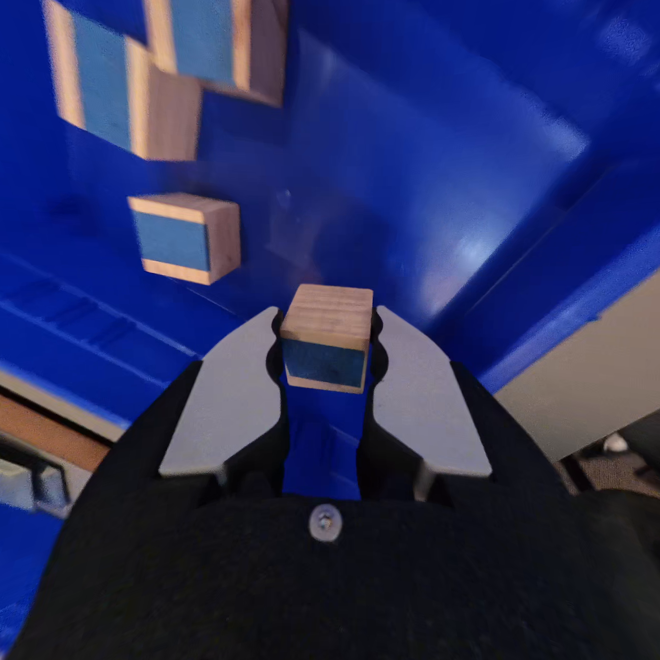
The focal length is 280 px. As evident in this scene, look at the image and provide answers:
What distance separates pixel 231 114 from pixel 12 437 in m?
0.434

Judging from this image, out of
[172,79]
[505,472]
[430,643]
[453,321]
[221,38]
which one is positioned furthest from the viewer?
[453,321]

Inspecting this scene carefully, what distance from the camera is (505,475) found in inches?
2.37

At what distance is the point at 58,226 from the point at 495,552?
0.885ft

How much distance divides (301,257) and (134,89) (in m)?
0.103

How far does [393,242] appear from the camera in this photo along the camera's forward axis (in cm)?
16.2

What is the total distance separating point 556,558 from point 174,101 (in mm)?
201

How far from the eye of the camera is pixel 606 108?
0.337 feet

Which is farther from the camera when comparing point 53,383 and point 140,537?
point 53,383

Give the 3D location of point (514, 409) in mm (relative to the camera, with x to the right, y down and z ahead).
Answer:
(138, 59, 207)

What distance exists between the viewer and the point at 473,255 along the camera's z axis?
0.158 metres

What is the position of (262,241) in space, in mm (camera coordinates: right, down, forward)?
(-43, -56, 177)

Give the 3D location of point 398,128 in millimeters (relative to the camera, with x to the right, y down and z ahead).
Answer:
(34, -98, 135)

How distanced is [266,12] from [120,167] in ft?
0.410

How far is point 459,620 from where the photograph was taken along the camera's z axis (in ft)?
0.128

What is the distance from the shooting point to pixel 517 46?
0.329ft

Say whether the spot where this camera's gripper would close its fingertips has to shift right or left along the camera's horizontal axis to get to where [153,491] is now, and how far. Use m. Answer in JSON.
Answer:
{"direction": "left", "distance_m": 0.035}

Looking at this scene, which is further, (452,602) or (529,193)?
(529,193)

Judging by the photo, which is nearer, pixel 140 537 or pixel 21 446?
pixel 140 537

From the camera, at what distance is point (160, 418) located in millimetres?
72

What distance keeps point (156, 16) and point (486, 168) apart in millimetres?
149

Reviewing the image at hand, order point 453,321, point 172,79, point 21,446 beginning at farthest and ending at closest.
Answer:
point 21,446
point 453,321
point 172,79

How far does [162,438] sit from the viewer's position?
68mm

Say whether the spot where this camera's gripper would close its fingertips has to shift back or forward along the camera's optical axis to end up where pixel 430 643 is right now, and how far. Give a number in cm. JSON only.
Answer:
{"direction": "back", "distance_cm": 10.6}

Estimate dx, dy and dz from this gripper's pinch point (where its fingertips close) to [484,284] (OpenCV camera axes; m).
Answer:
(0.093, -0.017, 0.021)

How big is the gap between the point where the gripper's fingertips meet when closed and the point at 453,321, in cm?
8.9

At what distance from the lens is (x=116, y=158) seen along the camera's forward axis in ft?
0.550
